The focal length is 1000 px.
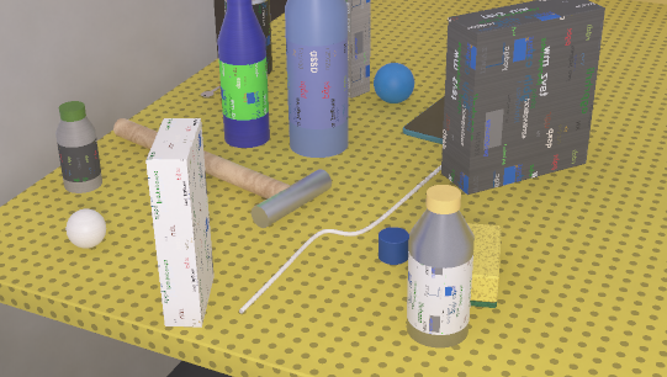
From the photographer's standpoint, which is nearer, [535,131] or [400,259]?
[400,259]

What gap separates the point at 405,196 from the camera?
116.3 centimetres

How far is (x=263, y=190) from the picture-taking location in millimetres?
1155

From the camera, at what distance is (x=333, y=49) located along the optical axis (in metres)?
1.194

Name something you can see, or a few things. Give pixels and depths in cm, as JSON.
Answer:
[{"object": "ball", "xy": [393, 83], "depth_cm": 136.2}, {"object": "bottle", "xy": [317, 48], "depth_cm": 118.7}, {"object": "cylinder", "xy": [393, 245], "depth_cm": 103.5}]

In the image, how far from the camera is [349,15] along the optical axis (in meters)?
1.357

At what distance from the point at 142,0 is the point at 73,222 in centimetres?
94.8

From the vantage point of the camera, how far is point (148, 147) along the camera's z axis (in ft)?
4.171

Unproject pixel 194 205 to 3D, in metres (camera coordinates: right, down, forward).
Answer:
(-0.127, 0.015, 0.908)

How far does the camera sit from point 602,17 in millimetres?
1143

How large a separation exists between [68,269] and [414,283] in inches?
14.93

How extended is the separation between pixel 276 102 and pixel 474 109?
37.4cm

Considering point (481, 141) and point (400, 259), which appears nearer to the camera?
point (400, 259)

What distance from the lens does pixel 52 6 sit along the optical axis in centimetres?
167.6

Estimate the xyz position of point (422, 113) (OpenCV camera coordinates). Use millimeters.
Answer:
(119, -100, 1349)

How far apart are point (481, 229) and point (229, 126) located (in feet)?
1.289

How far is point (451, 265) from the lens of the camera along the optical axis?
0.884 m
